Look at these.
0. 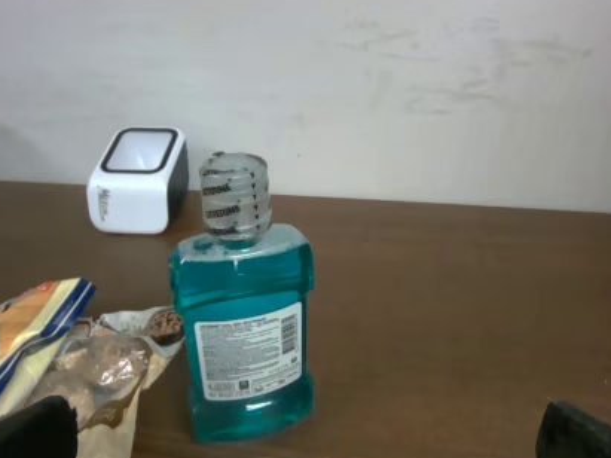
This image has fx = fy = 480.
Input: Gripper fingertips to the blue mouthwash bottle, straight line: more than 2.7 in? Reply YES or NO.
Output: YES.
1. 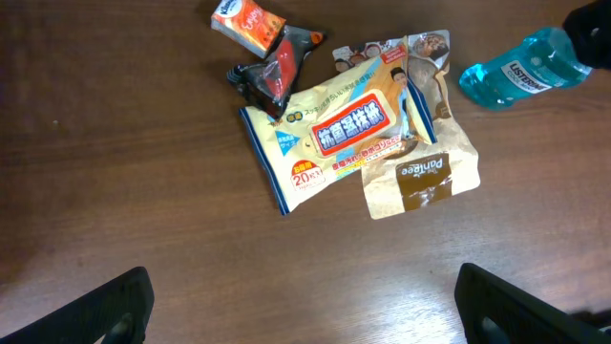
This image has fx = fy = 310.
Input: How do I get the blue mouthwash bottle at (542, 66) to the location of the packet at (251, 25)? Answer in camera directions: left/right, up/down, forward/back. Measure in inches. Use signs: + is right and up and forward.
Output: (-13.1, 2.0, 0.4)
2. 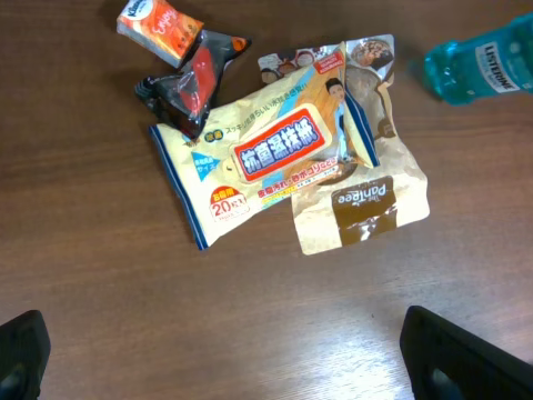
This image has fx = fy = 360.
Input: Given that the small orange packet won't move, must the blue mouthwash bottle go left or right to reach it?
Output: left
